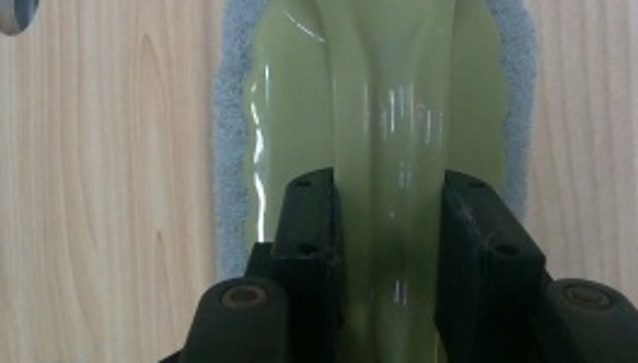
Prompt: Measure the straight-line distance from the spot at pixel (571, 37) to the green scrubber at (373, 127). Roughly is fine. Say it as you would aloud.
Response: five inches

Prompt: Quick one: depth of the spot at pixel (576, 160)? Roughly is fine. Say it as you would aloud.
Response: seven inches

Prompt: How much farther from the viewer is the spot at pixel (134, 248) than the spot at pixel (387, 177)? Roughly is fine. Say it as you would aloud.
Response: seven inches

